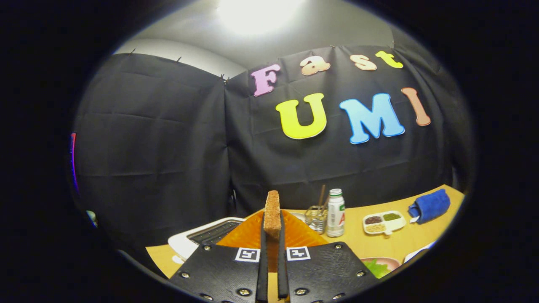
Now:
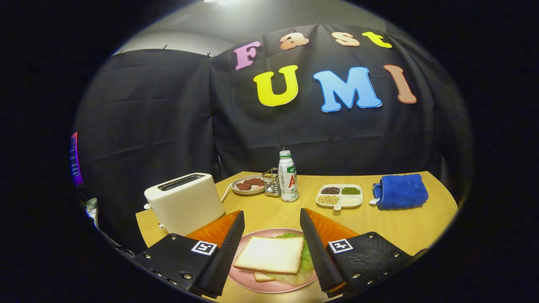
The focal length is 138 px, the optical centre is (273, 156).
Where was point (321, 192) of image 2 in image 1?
[365, 222]
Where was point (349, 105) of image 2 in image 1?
[376, 135]
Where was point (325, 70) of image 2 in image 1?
[350, 99]
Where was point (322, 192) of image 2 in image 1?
[367, 223]
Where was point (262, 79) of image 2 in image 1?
[286, 108]
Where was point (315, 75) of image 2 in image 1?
[341, 105]
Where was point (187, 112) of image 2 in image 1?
[201, 140]
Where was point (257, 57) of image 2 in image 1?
[278, 83]
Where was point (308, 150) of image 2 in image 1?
[339, 184]
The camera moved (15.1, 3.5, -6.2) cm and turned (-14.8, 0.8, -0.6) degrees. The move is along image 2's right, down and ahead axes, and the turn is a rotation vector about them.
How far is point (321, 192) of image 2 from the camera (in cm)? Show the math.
In image 1: (365, 222)
Lens distortion: too large to triangulate
Depth by eye ~ 48.8 cm
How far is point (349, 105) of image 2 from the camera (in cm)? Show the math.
In image 1: (376, 135)
Lens distortion: too large to triangulate
Depth by eye ~ 60.3 cm
